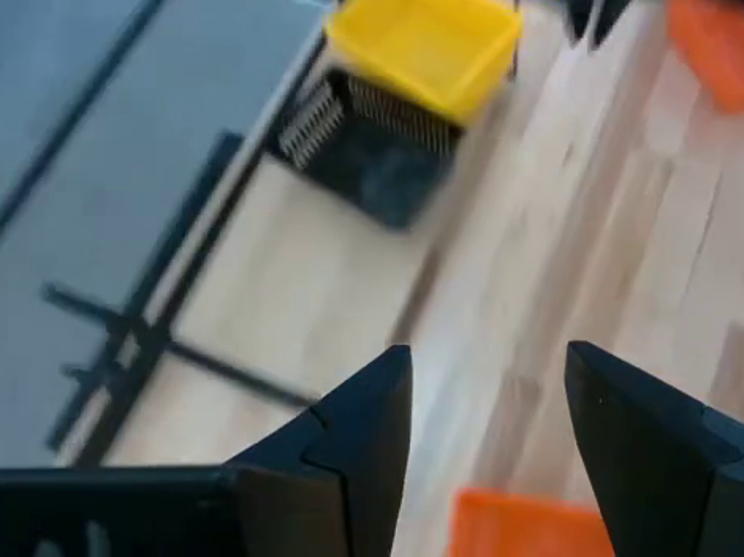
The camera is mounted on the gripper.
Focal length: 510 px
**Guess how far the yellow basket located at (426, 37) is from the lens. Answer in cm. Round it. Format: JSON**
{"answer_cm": 53}

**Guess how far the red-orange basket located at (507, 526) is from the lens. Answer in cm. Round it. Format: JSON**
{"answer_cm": 41}

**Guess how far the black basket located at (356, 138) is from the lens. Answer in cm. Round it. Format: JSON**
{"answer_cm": 52}

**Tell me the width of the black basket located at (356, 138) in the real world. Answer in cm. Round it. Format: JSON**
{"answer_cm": 11}

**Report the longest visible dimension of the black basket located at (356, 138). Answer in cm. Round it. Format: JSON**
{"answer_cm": 16}

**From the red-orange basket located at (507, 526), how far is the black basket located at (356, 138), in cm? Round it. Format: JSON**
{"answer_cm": 39}

